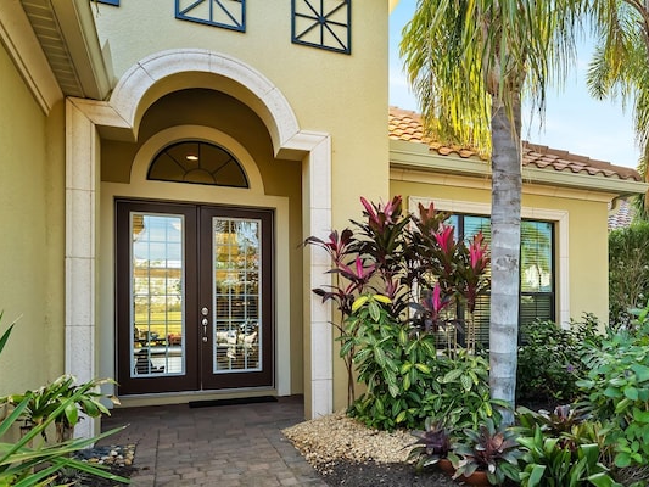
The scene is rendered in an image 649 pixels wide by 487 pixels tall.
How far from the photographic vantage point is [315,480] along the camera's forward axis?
3.87 m

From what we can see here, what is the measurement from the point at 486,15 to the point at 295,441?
4.38 meters

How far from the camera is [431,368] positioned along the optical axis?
187 inches

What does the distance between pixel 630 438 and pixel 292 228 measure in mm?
5060

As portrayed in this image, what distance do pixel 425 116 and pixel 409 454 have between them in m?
4.15

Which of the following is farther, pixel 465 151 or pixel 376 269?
pixel 465 151

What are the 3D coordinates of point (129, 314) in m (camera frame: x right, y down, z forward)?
(-2.72, 0.99, 6.32)

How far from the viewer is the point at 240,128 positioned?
6.85 metres

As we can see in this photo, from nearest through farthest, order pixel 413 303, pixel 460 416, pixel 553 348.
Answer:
pixel 460 416
pixel 413 303
pixel 553 348

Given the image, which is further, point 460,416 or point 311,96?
point 311,96

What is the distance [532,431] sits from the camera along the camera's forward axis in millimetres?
3662

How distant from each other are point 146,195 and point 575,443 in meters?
5.65

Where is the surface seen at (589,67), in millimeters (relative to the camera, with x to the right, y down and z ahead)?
(5634, -3735, 9593)

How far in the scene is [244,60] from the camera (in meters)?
5.16

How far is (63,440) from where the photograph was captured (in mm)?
3749

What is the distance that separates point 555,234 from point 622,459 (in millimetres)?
6021

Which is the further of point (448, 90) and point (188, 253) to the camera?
point (188, 253)

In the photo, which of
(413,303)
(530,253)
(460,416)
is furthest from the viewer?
(530,253)

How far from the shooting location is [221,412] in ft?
19.7

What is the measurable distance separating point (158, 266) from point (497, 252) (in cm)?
462

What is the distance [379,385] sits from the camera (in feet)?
15.7

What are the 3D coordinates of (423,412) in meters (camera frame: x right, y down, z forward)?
(0.99, 1.70, 4.55)

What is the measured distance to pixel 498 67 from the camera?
4.05m
